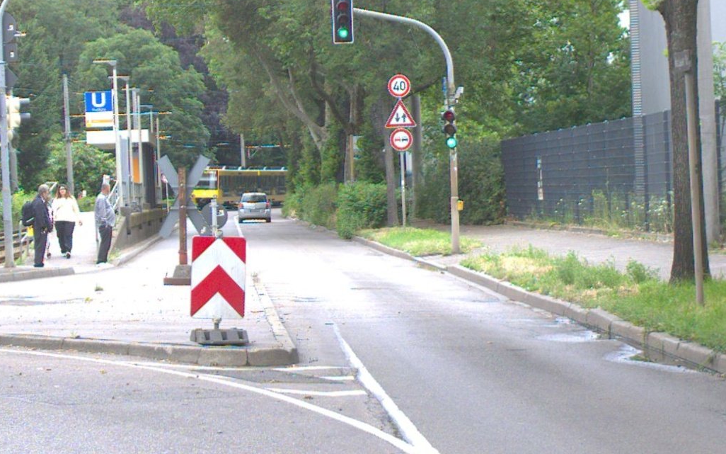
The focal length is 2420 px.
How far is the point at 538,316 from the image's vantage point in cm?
3001

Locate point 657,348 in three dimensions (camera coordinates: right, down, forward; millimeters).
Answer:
(3002, 1230, 24920)

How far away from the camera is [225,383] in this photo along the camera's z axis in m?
19.3

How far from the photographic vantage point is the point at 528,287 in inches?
1411

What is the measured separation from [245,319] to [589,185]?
40.7 meters

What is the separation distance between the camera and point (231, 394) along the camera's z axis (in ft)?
59.9

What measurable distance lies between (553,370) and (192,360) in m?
3.22

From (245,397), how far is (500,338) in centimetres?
805

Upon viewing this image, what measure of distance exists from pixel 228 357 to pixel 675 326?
5224 millimetres

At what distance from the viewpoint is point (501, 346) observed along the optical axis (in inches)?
951

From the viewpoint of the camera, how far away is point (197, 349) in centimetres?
2186

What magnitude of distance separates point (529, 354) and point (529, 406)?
18.7ft

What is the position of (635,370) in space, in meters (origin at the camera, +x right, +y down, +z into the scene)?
(2.40, 1.25, 21.49)

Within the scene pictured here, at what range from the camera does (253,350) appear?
21260 mm

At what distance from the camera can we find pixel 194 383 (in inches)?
755

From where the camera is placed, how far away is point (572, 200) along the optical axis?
65869mm

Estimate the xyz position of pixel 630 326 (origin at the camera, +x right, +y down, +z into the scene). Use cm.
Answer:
(290, 107, 2654)
